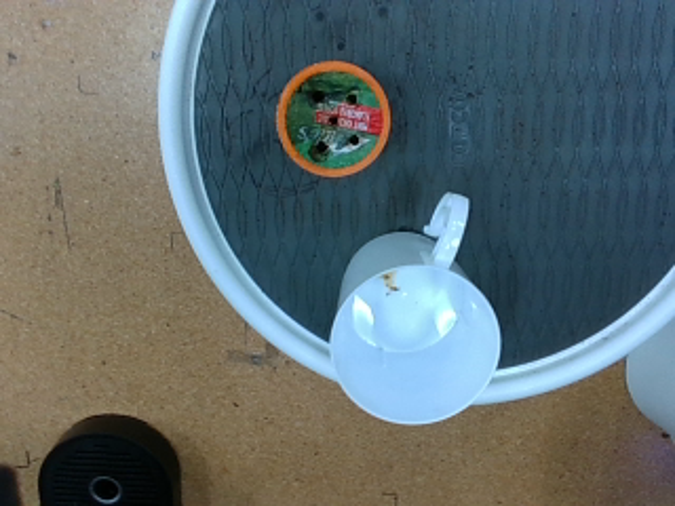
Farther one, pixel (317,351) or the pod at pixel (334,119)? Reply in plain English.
Pixel (317,351), by depth.
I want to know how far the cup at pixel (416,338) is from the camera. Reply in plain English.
I'd estimate 34.5cm.
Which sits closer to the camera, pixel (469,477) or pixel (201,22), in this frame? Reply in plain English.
Pixel (201,22) is closer to the camera.
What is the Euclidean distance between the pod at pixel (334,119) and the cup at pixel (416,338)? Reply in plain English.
About 12.7cm apart.
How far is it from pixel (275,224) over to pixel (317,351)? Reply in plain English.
My estimate is 7.4cm.
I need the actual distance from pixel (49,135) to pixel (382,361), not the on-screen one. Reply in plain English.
It's about 33.8cm.
